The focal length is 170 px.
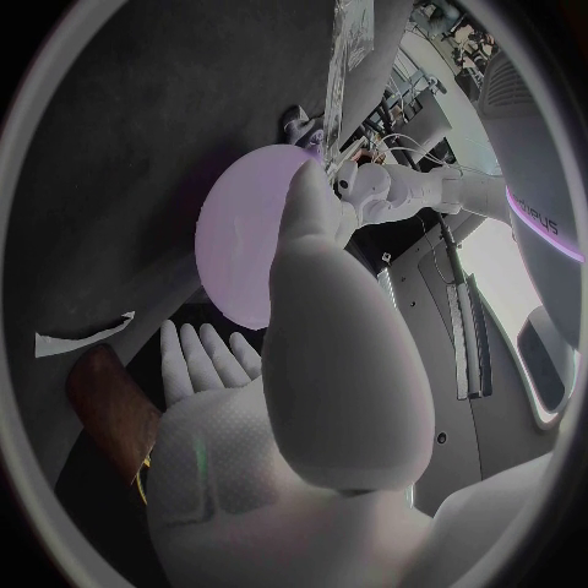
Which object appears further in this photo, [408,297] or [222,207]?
[408,297]

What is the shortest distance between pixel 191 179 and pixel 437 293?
221.8 centimetres

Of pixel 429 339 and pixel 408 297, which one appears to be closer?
pixel 429 339

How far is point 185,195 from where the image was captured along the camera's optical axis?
132 mm

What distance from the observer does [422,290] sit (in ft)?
5.558

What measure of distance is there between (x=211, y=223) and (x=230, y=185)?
0.030 m

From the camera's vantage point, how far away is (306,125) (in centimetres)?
19.8

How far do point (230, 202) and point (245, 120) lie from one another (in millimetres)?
75

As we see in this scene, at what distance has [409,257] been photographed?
2.219m

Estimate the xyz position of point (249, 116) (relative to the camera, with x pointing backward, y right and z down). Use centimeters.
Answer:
(-12.2, -3.9, -13.6)

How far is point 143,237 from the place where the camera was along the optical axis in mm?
114

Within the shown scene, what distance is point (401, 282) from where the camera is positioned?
85.02 inches

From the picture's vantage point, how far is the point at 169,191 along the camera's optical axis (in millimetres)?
110

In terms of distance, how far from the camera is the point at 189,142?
0.093 m

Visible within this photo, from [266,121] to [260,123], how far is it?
0.035 feet

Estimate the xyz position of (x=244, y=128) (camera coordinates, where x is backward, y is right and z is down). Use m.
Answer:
(-0.130, -0.045, -0.132)

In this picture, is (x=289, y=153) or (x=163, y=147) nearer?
(x=163, y=147)

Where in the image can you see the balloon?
(239, 234)
